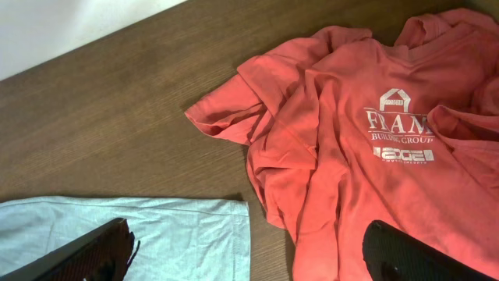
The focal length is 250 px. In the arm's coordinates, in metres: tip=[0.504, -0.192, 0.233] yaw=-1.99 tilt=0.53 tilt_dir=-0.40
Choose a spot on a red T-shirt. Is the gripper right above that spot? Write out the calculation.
Red T-shirt: at (362, 117)
Going straight down, the gripper lands at: (250, 185)
Offset right in the image ≈ 0.136 m
Offset up in the image ≈ 0.083 m
Image right, in the arm's axes = (cos(yaw), sin(yaw)) = (cos(-1.99), sin(-1.99)) = (-0.407, -0.913)
Image up, in the arm's axes = (-sin(yaw), cos(yaw)) = (0.913, -0.407)
Move = offset right * image right + offset up * image up = 0.136 * (-0.407, -0.913) + 0.083 * (0.913, -0.407) = (0.020, -0.158) m
Target = tip + move = (0.504, -0.192) + (0.020, -0.158) = (0.524, -0.350) m
Distance to move = sqrt(0.020^2 + (-0.158)^2) = 0.159 m
Lined up (within 0.02 m)? 0.159 >= 0.02, so no
